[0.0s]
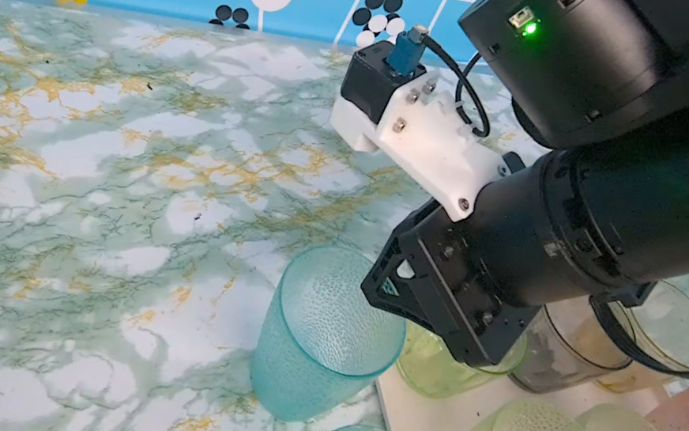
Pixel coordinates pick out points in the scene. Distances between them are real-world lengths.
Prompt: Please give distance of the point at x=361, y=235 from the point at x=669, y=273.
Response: 0.31 m

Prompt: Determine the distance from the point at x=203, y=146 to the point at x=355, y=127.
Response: 0.26 m

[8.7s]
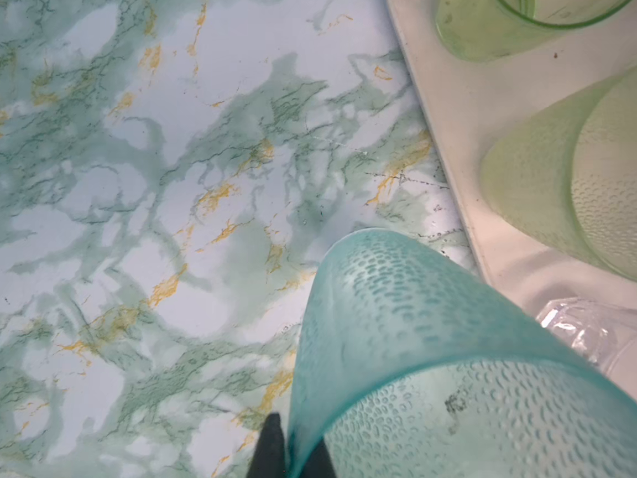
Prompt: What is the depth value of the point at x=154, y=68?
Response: 0.23 m

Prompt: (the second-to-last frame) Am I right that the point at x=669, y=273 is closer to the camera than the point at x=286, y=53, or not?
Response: yep

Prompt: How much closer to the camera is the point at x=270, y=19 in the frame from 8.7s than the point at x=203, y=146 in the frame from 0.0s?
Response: 0.27 m

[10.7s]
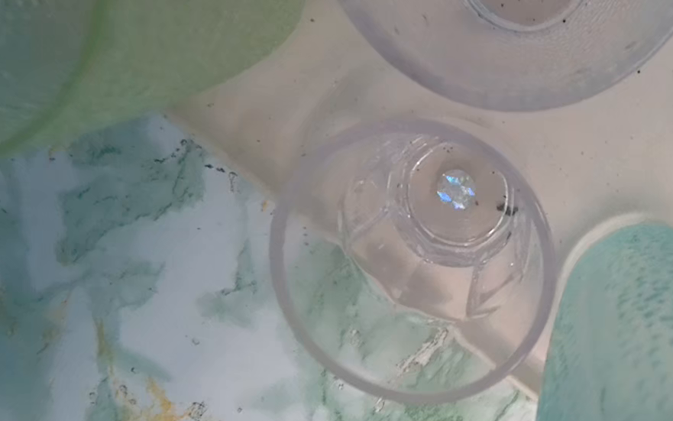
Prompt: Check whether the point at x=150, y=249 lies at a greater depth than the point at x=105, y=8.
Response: yep

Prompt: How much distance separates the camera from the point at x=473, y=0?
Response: 0.16 m

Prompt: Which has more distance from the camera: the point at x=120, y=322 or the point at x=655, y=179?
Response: the point at x=120, y=322

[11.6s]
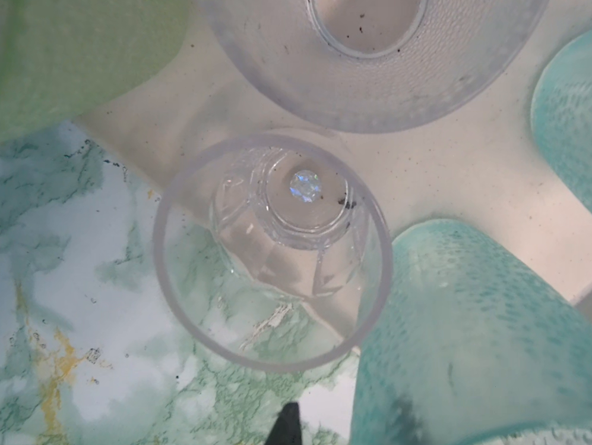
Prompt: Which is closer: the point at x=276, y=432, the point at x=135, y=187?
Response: the point at x=276, y=432

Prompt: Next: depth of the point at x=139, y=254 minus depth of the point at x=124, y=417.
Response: -0.04 m

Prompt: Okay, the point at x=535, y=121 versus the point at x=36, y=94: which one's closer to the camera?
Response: the point at x=36, y=94

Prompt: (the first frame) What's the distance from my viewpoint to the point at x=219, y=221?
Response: 0.46 m

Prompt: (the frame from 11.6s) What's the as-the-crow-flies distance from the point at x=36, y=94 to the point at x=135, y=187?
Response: 0.11 m

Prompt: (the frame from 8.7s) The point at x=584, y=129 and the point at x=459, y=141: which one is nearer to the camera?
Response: the point at x=584, y=129

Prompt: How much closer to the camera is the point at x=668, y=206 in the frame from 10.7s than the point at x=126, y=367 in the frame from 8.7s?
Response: 0.10 m

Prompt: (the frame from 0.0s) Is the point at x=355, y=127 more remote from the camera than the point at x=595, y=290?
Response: yep

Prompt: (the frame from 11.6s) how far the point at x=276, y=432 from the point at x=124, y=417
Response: 0.19 m

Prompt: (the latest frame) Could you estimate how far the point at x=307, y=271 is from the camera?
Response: 0.19 m

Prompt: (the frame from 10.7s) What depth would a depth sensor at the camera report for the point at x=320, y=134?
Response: 0.19 m

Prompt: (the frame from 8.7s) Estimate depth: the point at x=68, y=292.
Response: 0.25 m

